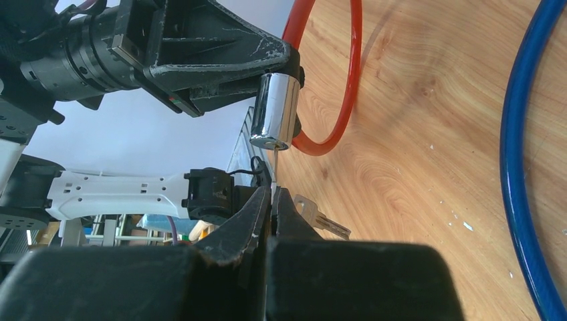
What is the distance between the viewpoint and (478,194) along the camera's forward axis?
0.204m

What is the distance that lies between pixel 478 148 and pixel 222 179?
0.361 m

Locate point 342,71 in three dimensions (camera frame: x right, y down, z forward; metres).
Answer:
(0.084, -0.118, 0.387)

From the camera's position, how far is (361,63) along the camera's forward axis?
0.353 metres

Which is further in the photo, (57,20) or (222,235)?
(57,20)

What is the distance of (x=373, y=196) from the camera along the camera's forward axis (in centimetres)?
29.9

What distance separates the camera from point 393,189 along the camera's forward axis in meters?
0.276

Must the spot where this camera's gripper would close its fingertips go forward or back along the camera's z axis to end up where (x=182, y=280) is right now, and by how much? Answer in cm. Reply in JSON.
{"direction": "back", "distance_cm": 11.6}

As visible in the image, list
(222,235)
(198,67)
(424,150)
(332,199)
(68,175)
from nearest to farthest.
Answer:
(222,235) < (198,67) < (424,150) < (332,199) < (68,175)

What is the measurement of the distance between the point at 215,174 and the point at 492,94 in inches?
14.97

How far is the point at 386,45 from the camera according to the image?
0.317m

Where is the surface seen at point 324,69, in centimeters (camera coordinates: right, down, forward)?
(6.7, -13.5, 43.3)

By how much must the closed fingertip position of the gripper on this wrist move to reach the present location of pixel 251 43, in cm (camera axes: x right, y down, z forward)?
(-1.2, -8.6, 2.1)

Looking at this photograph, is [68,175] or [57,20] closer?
[57,20]

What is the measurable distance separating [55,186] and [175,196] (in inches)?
6.75

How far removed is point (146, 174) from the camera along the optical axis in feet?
2.605

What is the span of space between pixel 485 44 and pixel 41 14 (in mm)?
312

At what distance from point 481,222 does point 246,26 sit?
0.674ft

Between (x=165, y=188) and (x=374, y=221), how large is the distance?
31.5cm

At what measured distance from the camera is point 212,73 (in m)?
0.166

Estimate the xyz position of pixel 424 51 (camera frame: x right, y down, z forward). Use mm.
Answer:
(135, -100, 266)

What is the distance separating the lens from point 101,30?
18.5cm

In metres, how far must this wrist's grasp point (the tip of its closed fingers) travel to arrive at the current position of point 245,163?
0.571

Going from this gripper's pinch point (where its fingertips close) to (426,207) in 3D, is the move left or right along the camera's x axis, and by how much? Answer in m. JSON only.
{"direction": "right", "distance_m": 0.129}

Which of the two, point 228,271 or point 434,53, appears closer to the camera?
point 228,271

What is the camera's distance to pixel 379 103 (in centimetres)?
31.2

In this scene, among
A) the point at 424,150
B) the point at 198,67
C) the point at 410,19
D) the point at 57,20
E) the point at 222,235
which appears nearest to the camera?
the point at 222,235
